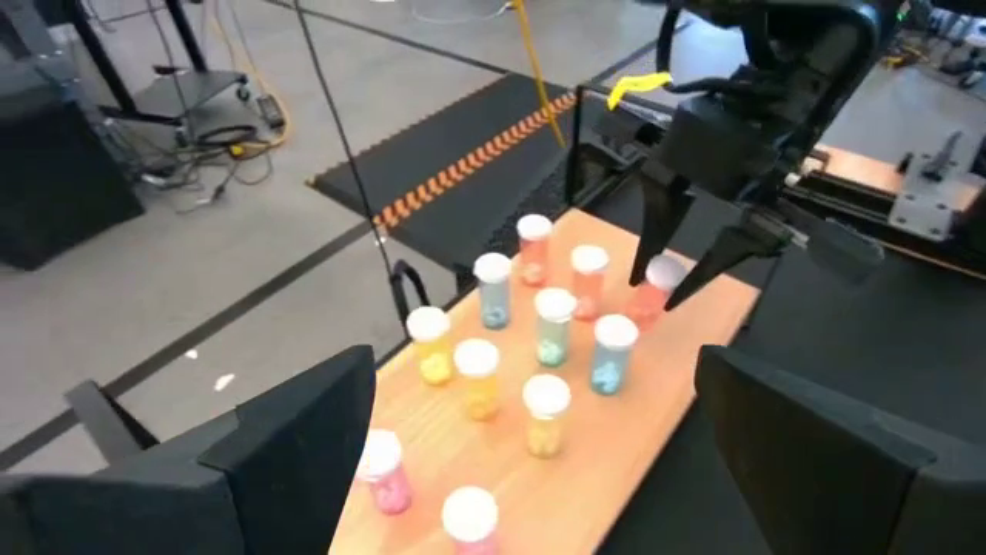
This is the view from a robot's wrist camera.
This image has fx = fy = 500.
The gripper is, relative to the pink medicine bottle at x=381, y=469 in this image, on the right.
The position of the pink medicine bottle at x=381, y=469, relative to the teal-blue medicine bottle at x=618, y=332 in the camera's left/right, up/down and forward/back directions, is 14.1 cm left, 6.7 cm down and 6.2 cm back.
